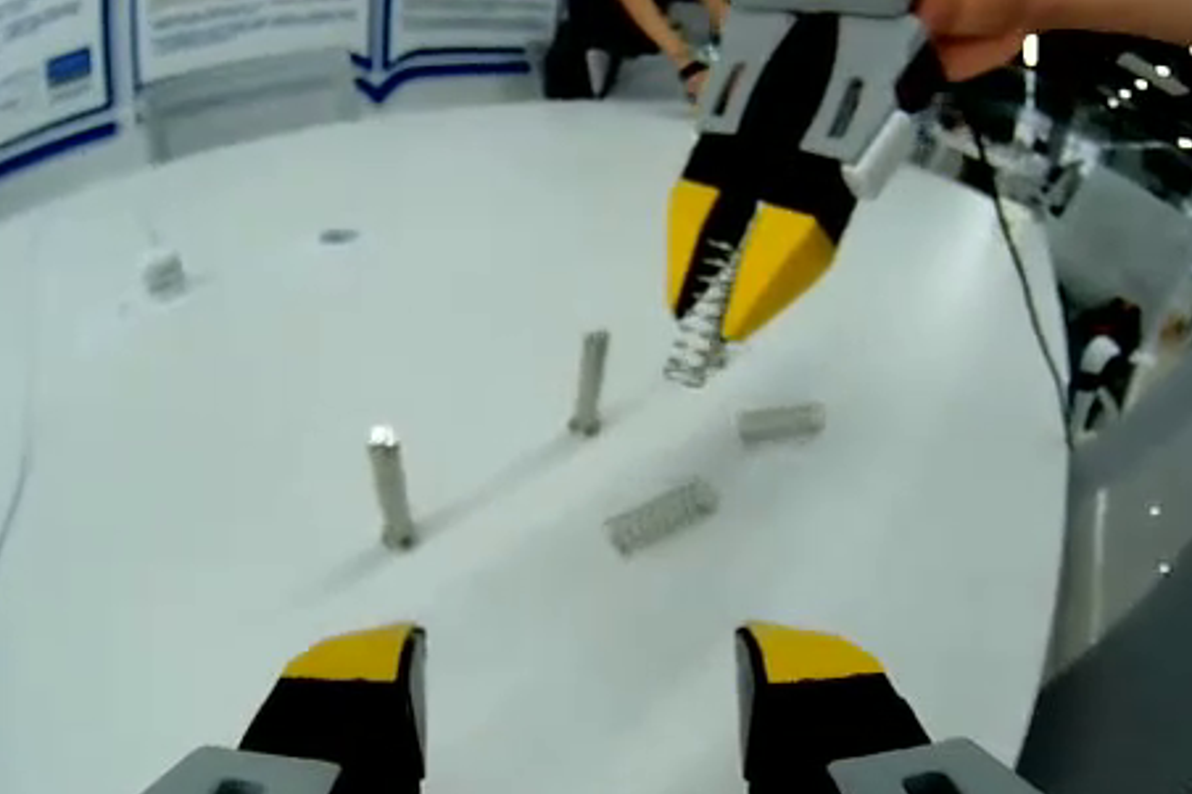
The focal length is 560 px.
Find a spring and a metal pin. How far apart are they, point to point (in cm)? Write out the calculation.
Spring: pixel (700, 354), depth ≈ 18.7 cm
Metal pin: pixel (383, 441), depth ≈ 19.0 cm
Gap across the image ≈ 11.5 cm
Depth gap = 19.0 − 18.7 = 0.3 cm
Distance = √(gap across the image² + depth gap²) = √(11.5² + 0.3²) = 11.5 cm
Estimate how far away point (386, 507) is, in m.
0.205
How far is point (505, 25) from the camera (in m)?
2.244
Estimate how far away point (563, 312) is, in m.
0.396
